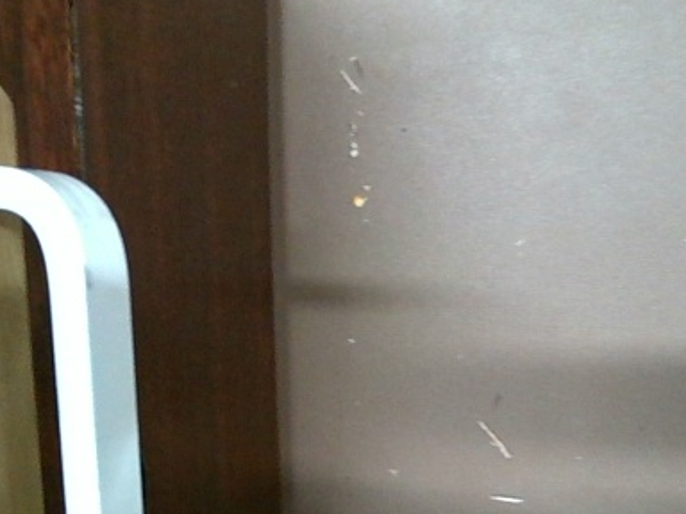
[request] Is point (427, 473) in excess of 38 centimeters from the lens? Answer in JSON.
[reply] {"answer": false}
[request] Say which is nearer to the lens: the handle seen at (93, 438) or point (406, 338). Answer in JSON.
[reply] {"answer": "handle seen at (93, 438)"}
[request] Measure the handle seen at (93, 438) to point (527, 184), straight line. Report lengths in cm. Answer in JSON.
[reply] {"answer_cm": 17.1}
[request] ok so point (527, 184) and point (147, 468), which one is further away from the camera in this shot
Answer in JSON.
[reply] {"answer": "point (527, 184)"}
